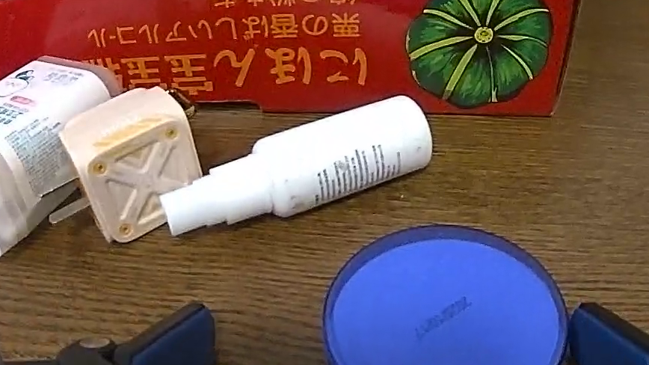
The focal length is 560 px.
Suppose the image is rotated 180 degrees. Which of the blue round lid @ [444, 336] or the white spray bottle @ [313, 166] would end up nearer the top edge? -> the blue round lid
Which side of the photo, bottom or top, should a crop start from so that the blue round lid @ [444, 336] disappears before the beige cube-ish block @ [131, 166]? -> bottom
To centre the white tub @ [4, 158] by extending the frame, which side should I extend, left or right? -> left
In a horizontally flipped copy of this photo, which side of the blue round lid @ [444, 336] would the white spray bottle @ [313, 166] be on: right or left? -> right
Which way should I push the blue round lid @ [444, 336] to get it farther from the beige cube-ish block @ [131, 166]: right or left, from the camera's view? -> right
